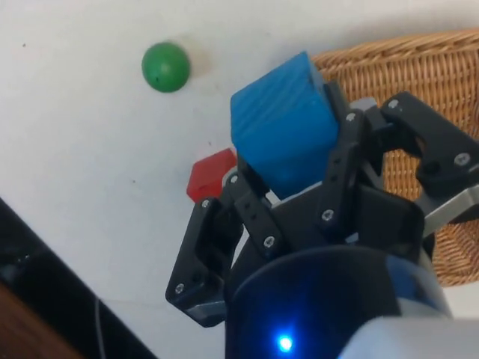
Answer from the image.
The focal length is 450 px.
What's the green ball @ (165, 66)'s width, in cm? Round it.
Around 4 cm, I'd say.
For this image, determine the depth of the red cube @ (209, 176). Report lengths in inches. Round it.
19 in or so.
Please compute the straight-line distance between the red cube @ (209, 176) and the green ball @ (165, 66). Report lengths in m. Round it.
They're about 0.13 m apart.
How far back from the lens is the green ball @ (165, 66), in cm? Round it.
That's 40 cm.
